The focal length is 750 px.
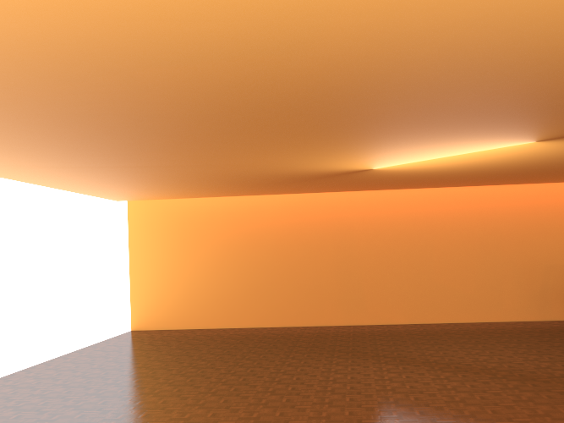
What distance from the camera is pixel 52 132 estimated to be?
4.30 m

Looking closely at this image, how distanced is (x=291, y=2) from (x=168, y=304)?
8118mm

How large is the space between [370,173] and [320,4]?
510 centimetres

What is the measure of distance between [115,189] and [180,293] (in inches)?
96.4

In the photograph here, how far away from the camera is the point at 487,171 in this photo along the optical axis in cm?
745

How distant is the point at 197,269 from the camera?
32.7 ft

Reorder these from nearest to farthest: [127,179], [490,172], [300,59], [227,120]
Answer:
[300,59] → [227,120] → [127,179] → [490,172]

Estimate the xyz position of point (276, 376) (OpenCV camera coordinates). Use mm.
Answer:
(-41, 1310, 5927)

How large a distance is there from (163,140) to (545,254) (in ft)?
21.0

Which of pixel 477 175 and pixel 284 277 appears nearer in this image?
pixel 477 175

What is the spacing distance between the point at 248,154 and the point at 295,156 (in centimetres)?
40

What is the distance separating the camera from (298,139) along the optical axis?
489 centimetres

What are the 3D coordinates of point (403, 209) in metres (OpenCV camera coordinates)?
(1.58, -0.03, 9.74)

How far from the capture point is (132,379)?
19.7 feet

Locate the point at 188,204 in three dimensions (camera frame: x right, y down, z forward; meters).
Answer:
(-1.25, -0.09, 10.02)

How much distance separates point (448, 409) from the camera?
4.49 metres

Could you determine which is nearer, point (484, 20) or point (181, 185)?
point (484, 20)

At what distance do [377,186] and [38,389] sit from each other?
4630mm

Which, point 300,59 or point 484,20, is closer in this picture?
point 484,20

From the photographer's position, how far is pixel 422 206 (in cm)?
972

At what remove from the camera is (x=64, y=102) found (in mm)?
3511

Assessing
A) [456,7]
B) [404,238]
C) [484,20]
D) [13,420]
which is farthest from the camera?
[404,238]

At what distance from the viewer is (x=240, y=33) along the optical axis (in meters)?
2.51
